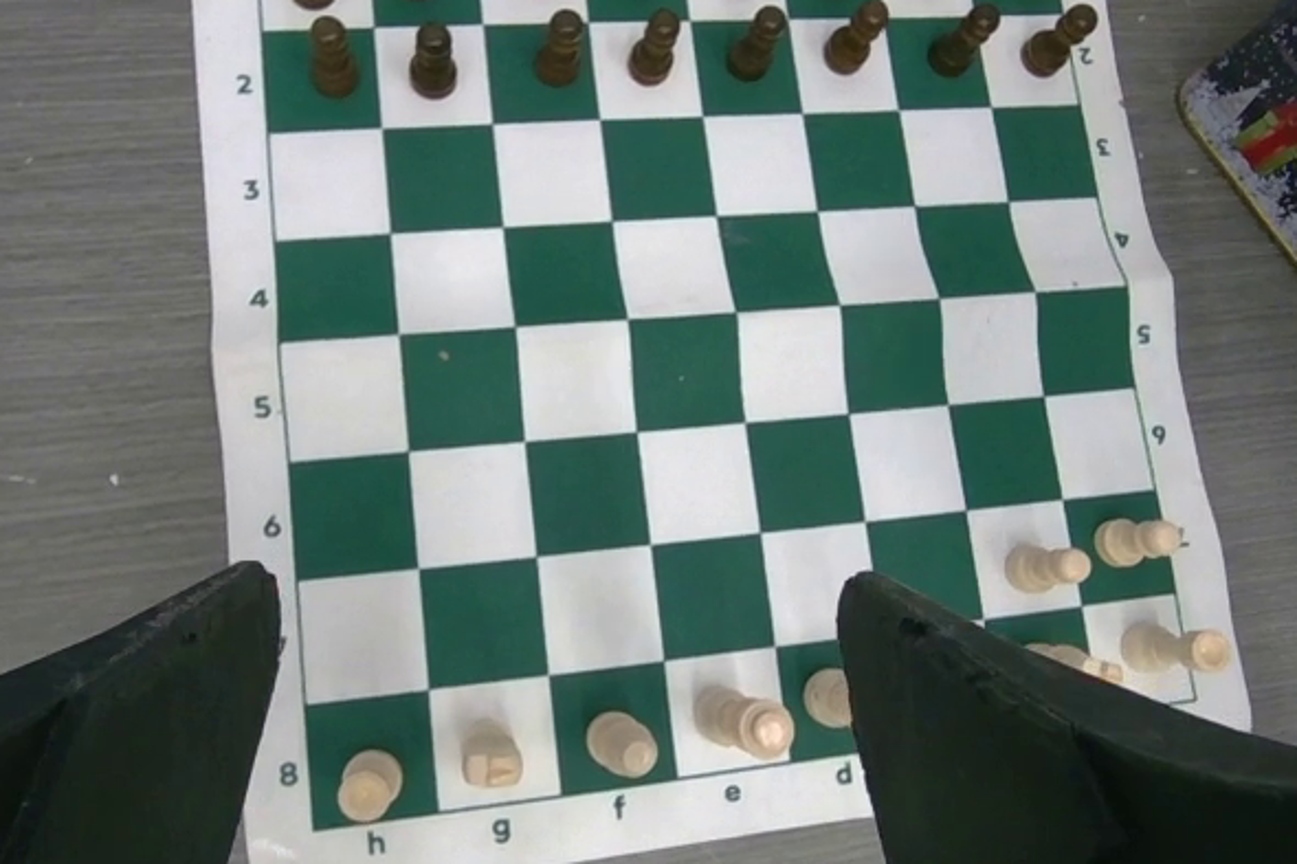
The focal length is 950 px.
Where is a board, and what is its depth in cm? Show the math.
Position in the image: (691, 346)
Edges: (222, 426), (1174, 363)
Apparent span = √((1174 − 222)² + (426 − 363)²) = 954 px
Actual span ≈ 33.1 cm
Depth = focal length × actual span ÷ apparent span = 950 × 33.1 ÷ 954 = 33.0 cm
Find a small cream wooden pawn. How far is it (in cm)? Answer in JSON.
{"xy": [374, 770], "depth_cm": 27.4}
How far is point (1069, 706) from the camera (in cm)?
8.8
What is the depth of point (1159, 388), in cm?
34.0
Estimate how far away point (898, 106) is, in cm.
34.2
